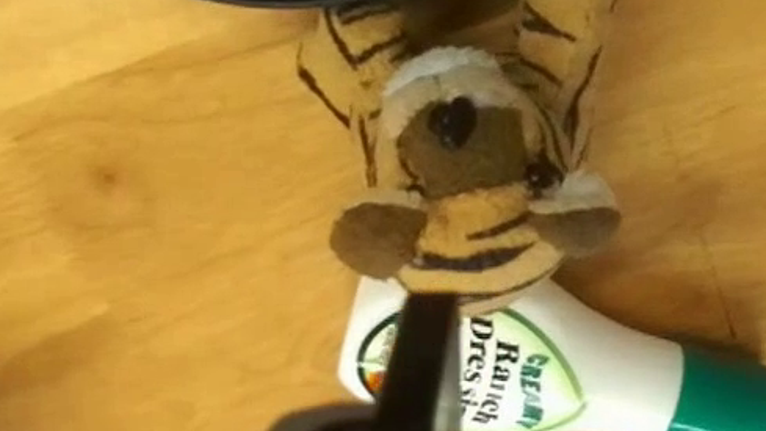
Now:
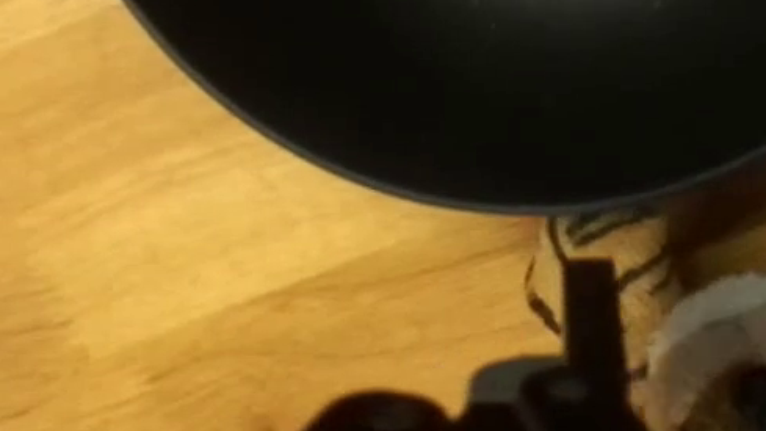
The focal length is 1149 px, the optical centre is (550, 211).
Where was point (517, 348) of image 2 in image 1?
[296, 116]
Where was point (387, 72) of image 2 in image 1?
out of view
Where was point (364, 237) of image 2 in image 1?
[176, 31]
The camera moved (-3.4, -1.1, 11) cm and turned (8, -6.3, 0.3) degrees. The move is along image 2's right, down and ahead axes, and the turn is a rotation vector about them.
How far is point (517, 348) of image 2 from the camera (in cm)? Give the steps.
In image 1: (296, 116)
Lens distortion: small
Corrected for the turn = (296, 116) rotated by (-8, 6.3, -0.3) degrees = (426, 278)
Shift in x = 426 − 517 = -91 px
Pixels from centre = 426 − 550 = -124 px
Depth = (focal length × move right − pixels from centre × move ahead) ÷ shift = (1149 × (-3.4) − (-124) × 11) ÷ (-91) = (-3906.6 − (-1364)) ÷ (-91) = -2542.6 ÷ (-91) = 27.9 cm
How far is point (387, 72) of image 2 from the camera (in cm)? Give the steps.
In image 1: out of view, so can't triangulate
Estimated depth ≈ 23.7 cm
